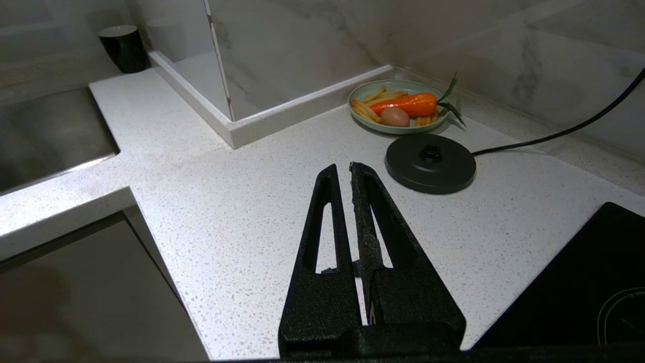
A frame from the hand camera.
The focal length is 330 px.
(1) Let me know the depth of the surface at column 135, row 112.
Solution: about 685 mm
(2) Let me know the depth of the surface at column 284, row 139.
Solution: about 595 mm
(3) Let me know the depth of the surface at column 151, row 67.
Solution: about 855 mm
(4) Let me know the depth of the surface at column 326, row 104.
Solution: about 660 mm
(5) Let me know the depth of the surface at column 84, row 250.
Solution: about 530 mm
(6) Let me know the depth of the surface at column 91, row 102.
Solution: about 794 mm
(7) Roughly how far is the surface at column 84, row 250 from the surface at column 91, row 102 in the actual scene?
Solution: about 443 mm
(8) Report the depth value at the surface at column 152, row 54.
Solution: about 823 mm
